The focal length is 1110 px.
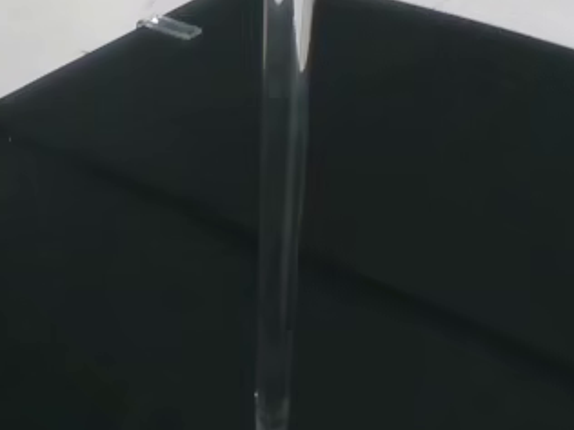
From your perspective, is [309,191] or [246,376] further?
[309,191]

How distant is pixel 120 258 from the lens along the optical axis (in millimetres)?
570

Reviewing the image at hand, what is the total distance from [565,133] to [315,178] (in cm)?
17.3

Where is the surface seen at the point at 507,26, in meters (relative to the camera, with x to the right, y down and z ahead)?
(0.541, -0.468, 2.798)

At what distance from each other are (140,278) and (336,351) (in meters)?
0.107

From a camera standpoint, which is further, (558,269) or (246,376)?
(558,269)

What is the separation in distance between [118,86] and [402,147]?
0.191 metres

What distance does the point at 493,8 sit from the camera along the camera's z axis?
9.530ft

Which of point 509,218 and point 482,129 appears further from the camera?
point 482,129

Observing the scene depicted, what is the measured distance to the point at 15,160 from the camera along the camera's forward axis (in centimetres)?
64.1

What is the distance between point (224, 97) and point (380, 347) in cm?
25.5

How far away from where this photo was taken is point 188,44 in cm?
78.9

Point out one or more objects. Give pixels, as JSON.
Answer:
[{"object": "rod", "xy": [286, 115]}]

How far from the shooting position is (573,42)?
9.050ft

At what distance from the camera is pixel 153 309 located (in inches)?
21.22

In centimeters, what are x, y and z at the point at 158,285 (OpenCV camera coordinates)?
(-6.4, 3.6, 55.4)

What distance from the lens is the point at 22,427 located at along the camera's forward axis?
46.7cm

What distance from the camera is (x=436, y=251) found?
1.962ft
